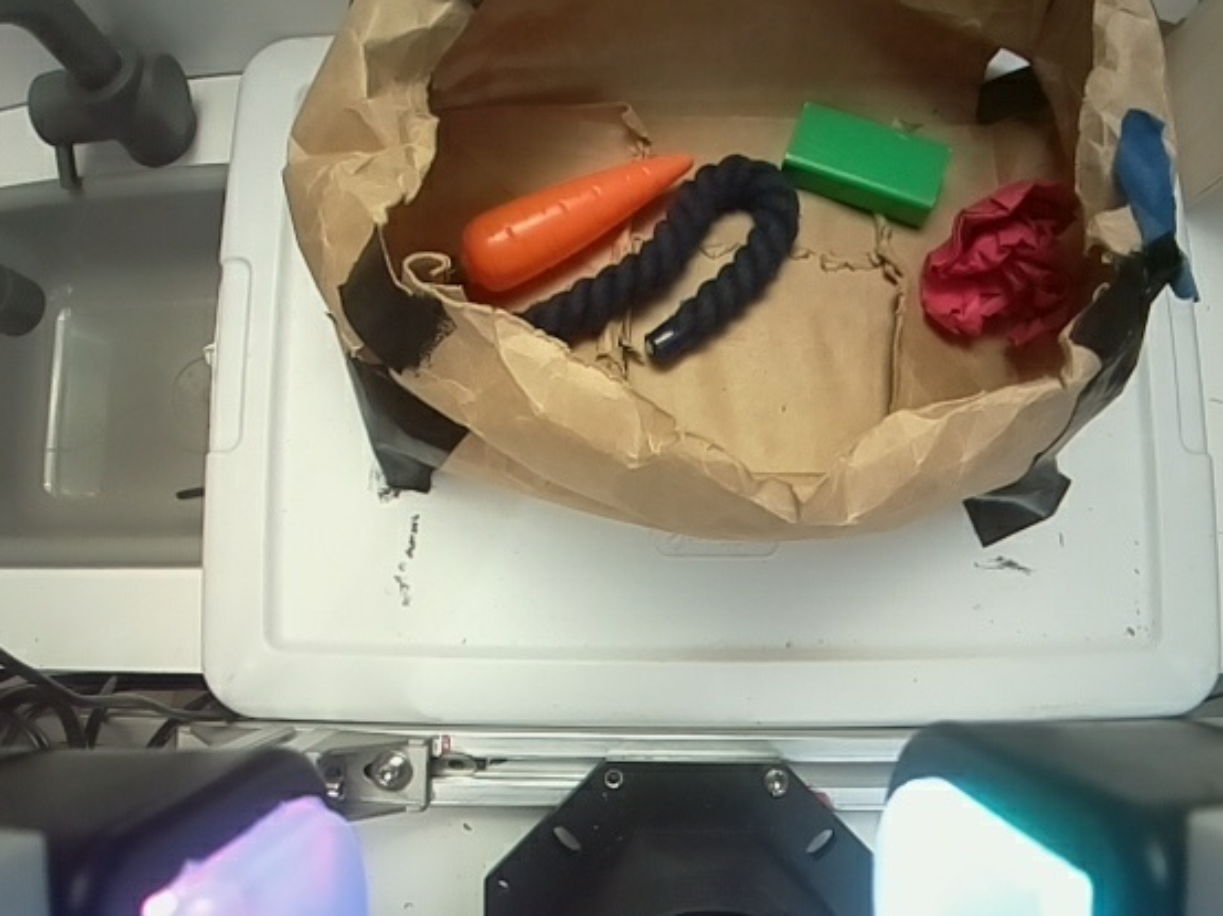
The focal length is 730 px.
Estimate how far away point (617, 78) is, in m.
0.30
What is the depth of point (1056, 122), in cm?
26.6
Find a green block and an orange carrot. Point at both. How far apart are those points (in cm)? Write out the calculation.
Green block: at (859, 162), depth ≈ 27.8 cm
Orange carrot: at (511, 243), depth ≈ 27.0 cm
Offset across the image ≈ 14.0 cm
Depth offset = 27.8 − 27.0 = 0.8 cm
Distance = √(offset across the image² + depth offset²) = √(14.0² + 0.8²) = 14.0 cm
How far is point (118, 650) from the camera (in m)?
0.31
